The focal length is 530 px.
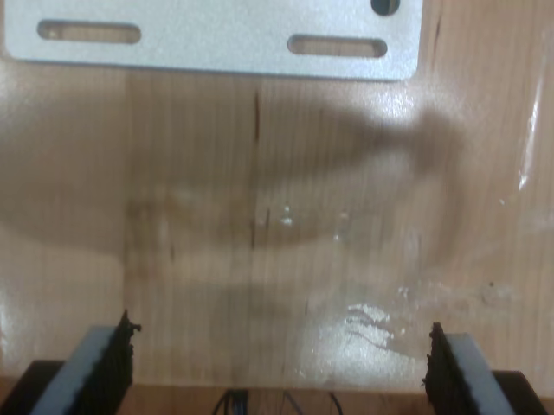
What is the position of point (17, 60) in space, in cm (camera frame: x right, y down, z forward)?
(-8.4, -4.6, 16.7)

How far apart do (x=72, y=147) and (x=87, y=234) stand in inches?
1.16

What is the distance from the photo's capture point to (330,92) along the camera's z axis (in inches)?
6.84

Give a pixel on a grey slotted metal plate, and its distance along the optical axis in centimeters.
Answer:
[215,35], 16.5 centimeters

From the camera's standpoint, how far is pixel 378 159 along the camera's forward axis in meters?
0.179

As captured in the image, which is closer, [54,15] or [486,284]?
[54,15]

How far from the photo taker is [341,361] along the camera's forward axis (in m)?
0.191

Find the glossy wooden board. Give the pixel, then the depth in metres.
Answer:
(277, 217), 0.181 metres

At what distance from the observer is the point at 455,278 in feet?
0.614

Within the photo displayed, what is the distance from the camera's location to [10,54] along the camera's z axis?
0.166 meters

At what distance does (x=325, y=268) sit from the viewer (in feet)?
0.605

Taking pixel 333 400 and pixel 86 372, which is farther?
pixel 333 400

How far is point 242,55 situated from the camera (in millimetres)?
166

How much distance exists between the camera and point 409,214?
0.599ft

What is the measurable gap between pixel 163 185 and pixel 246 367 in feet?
0.235

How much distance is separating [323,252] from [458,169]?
54 millimetres

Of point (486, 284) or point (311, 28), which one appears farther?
point (486, 284)

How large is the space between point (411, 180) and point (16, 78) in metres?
0.133

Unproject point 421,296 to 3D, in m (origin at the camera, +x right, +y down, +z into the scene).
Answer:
(0.049, 0.032, 0.188)
